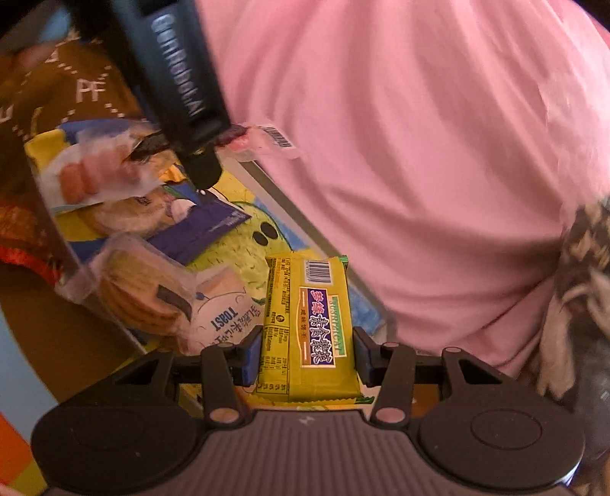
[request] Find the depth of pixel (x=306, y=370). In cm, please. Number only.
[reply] 12.1
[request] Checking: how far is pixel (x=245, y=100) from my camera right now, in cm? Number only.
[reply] 32.4
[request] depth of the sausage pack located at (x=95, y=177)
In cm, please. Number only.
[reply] 14.5
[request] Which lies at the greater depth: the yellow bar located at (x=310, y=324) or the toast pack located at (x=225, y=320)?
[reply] toast pack
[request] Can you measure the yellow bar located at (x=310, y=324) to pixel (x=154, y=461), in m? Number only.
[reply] 0.107
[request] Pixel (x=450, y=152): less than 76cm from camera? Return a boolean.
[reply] True
